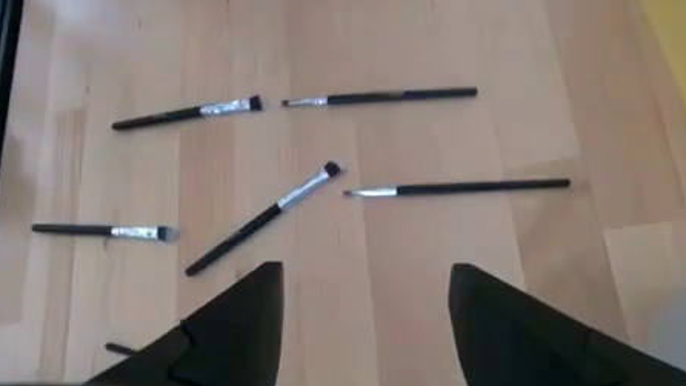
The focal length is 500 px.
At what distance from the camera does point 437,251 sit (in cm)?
31.7

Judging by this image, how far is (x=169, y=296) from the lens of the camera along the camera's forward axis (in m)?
0.355

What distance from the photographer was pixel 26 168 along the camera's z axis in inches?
16.82

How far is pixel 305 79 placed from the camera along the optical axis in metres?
0.380

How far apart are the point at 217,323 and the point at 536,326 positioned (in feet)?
0.157

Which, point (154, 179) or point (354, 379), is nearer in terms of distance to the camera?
point (354, 379)

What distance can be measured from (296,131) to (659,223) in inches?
9.36

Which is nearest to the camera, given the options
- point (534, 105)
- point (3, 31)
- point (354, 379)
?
point (354, 379)

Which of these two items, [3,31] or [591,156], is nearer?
[591,156]

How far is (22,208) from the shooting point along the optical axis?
0.415 metres

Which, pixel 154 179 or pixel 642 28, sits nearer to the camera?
pixel 642 28

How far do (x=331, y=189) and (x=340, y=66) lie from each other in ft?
0.316

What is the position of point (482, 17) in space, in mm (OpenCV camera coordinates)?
(98, -124, 357)

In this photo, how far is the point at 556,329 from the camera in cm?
7.5

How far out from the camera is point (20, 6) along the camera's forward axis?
500mm

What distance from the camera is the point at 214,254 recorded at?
351 mm

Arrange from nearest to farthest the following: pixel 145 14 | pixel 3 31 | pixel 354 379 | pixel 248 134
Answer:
1. pixel 354 379
2. pixel 248 134
3. pixel 145 14
4. pixel 3 31

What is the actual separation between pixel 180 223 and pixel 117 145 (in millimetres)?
98

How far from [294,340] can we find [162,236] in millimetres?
129

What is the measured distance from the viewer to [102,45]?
447 mm

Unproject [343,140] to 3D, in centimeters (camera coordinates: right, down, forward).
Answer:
(0.0, -3.7, 35.6)

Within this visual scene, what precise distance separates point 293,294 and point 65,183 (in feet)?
0.747

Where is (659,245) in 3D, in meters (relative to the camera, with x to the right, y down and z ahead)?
(0.178, 0.030, 0.286)
